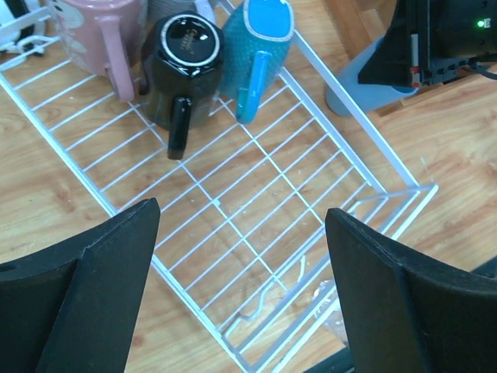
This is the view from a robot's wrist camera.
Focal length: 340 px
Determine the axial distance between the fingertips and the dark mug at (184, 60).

Close to 0.154 m.

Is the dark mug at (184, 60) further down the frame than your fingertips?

No.

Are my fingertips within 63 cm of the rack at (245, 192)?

Yes

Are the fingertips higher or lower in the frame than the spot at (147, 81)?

The fingertips are lower in the frame.

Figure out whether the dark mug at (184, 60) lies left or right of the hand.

Pretty sure it's left.

